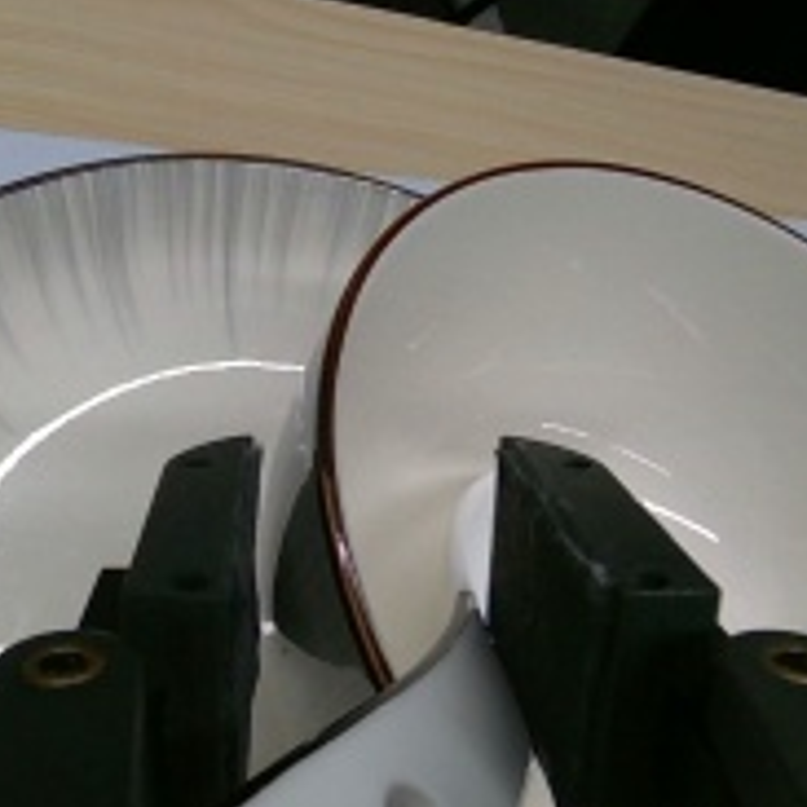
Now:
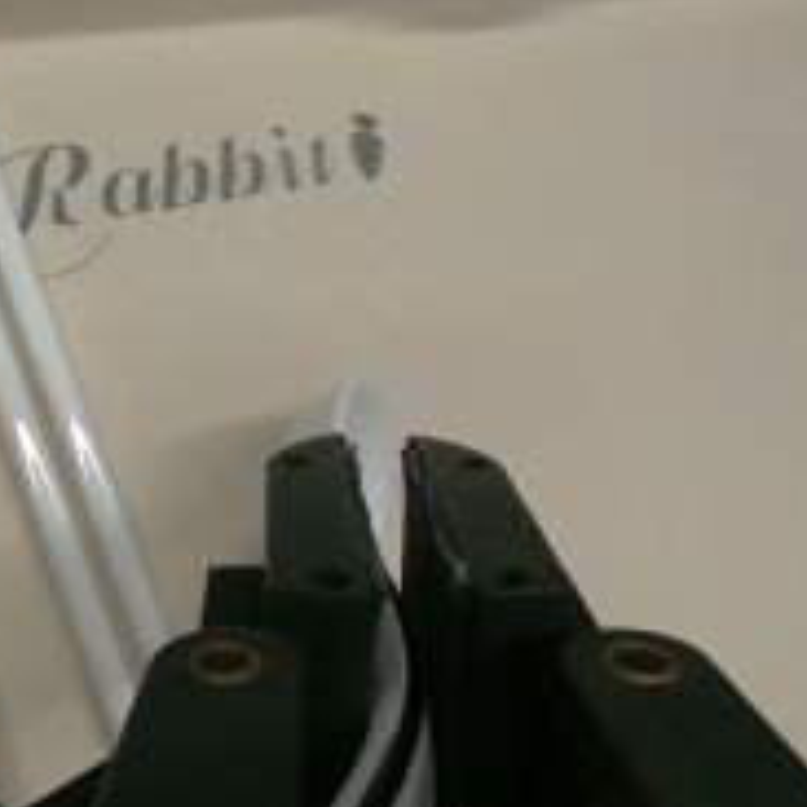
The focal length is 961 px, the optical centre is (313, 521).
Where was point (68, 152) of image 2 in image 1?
out of view
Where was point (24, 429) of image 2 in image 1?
out of view
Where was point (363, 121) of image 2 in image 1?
out of view
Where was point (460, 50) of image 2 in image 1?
out of view
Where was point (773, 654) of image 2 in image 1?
out of view
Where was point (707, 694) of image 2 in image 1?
on the gripper
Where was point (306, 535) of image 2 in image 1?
on the gripper
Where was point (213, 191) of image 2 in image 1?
out of view
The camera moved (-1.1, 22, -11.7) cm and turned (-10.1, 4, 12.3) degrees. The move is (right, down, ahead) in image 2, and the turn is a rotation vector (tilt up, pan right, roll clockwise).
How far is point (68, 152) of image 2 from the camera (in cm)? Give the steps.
In image 1: out of view, so can't triangulate
Depth by eye ~ 19.7 cm
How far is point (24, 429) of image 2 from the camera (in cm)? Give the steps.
In image 1: out of view, so can't triangulate
Depth by eye ~ 17.0 cm
